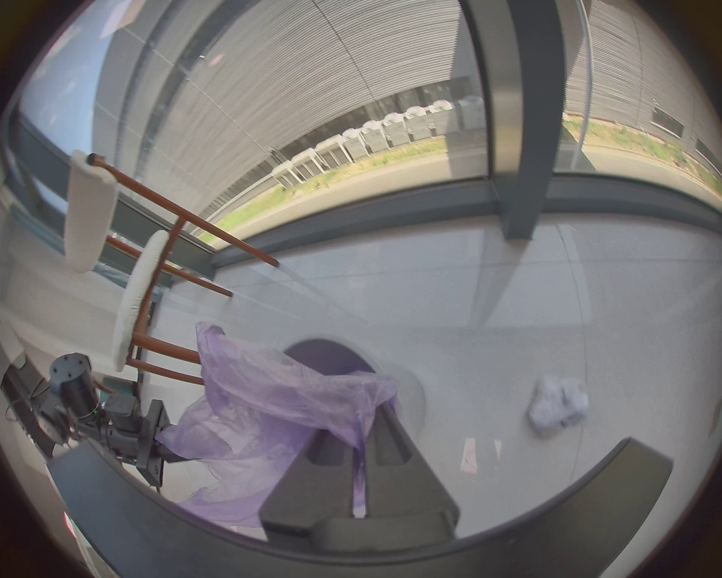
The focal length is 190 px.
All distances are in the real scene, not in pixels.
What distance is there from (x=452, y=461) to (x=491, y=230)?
0.51 metres

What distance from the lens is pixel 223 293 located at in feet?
2.76

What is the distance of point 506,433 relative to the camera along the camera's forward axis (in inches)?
10.15

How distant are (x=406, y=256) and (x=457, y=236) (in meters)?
0.14

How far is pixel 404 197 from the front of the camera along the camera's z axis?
494 millimetres

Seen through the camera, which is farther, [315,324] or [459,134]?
[315,324]

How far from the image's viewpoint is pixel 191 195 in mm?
583

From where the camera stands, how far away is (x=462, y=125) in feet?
1.01

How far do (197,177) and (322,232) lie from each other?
1.627 feet

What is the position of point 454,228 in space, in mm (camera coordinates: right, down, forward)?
(240, -155, 454)

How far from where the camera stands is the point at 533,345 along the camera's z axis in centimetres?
29.2

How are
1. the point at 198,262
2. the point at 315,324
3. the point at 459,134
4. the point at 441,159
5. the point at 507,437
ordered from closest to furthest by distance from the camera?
1. the point at 507,437
2. the point at 459,134
3. the point at 441,159
4. the point at 315,324
5. the point at 198,262

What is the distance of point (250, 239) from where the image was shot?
0.84 meters

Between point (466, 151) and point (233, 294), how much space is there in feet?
3.44

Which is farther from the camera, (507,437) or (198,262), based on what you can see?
(198,262)

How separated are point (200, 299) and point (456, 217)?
1464 millimetres

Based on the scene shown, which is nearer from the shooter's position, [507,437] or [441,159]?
[507,437]

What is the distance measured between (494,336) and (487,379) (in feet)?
0.28

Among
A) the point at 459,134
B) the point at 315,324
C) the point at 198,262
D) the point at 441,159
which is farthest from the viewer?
the point at 198,262

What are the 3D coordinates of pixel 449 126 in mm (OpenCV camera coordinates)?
(190, -346, 318)

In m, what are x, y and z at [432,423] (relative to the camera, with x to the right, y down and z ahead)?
(0.144, 0.264, 0.329)

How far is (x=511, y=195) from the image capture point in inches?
11.38

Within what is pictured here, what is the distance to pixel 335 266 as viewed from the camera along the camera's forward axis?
1.945ft
